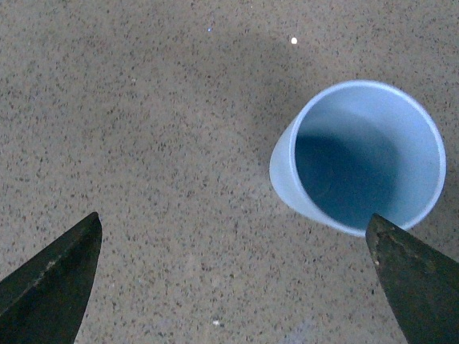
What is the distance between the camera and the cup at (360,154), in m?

0.219

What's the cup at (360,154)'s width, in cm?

7.9

